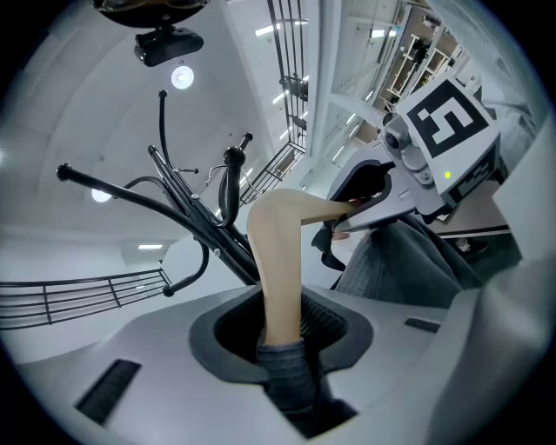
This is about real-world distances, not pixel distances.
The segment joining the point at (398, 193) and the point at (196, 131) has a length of 501 cm.
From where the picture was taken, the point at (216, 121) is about 344 cm away.
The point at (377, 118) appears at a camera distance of 169 cm.
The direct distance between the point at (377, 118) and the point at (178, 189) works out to 311 cm.
